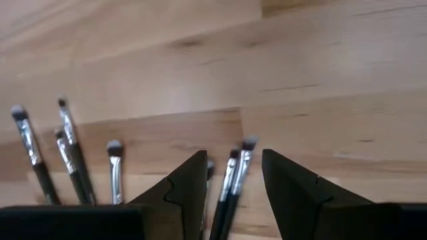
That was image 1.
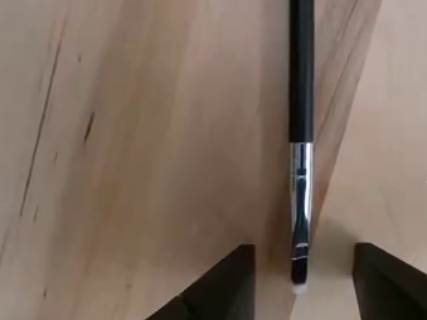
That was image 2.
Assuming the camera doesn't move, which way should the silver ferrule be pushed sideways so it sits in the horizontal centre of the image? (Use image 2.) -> left
